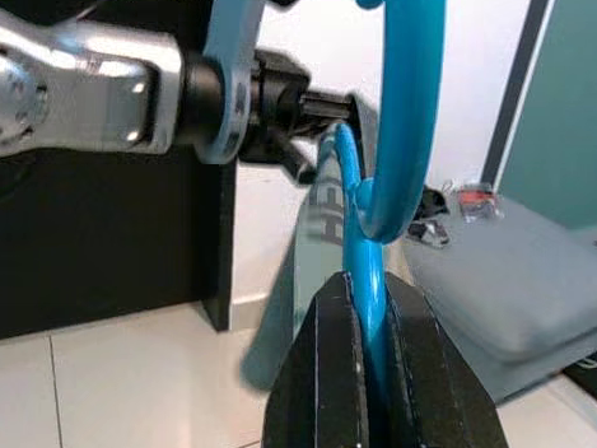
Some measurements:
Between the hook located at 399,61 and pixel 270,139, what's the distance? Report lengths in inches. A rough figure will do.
11 inches
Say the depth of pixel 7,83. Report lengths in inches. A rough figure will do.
10 inches
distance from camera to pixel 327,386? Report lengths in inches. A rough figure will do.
3 inches
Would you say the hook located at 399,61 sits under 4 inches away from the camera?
Yes
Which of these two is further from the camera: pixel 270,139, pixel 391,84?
Pixel 270,139
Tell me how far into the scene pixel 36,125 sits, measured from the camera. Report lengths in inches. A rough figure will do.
10 inches
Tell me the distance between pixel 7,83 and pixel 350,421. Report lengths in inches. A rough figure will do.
10 inches
